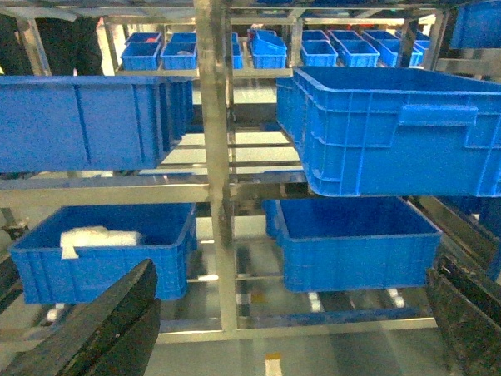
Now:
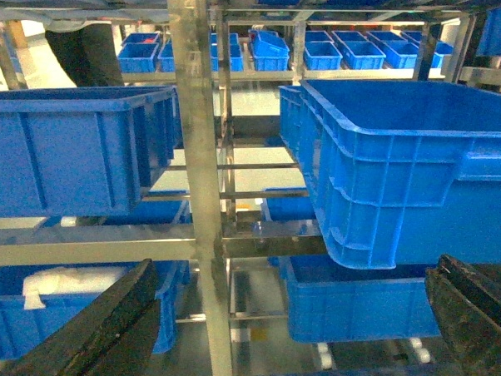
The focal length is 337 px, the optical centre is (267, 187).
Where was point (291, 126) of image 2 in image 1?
[286, 109]
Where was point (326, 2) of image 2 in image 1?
[314, 1]
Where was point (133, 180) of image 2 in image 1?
[158, 141]
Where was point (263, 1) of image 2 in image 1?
[261, 0]
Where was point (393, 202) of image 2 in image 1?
[355, 144]
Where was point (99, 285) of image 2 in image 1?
[122, 241]
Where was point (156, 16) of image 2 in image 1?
[168, 13]
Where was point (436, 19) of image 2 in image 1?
[414, 16]
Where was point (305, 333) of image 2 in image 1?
[297, 283]
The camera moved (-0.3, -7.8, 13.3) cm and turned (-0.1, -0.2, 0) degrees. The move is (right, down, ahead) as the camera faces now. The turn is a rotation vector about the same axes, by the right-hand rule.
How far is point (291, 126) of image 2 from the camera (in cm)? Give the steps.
Same point in image 1: (286, 109)
Lens distortion: small
With the camera's turn undone = (286, 109) rotated by (0.1, 0.2, 0) degrees = (287, 108)
Shift in y = 108 - 126 = -18 px
Pixels from centre = 108 - 187 = -79 px
Depth = (focal length * move down - pixels from centre * move ahead) / shift = (337 * (-7.8) - (-79) * 13.3) / (-18) = (-2628.6 - (-1050.7)) / (-18) = -1577.9 / (-18) = 87.7 cm
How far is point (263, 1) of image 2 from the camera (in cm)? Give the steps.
Same point in image 1: (261, 0)
Lens distortion: small
With the camera's turn undone = (261, 0) rotated by (0.1, 0.2, 0) degrees = (262, -1)
Shift in y = -1 - 1 = -2 px, too small to triangulate
Depth by eye ≈ 80.7 cm
